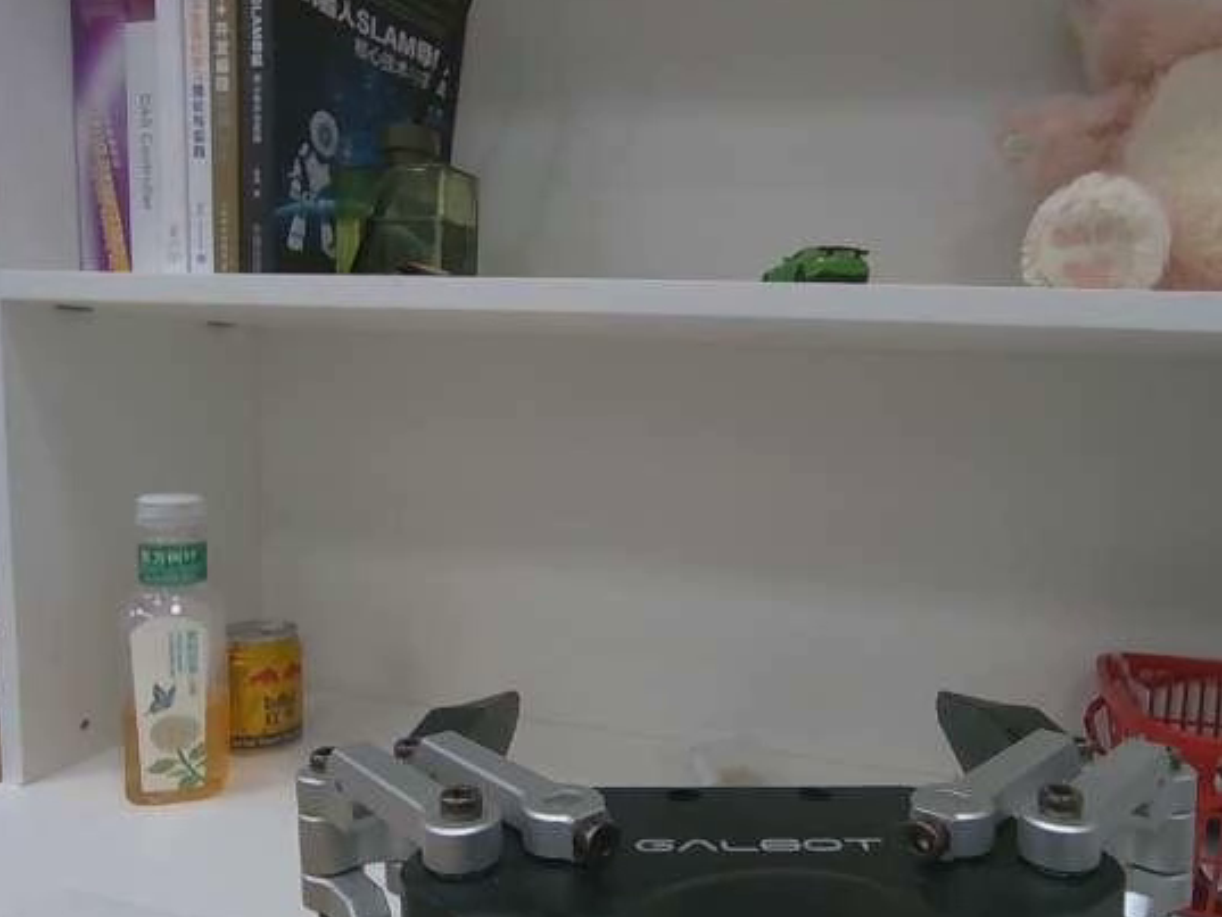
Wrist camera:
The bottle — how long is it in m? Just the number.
0.21

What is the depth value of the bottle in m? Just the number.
0.58

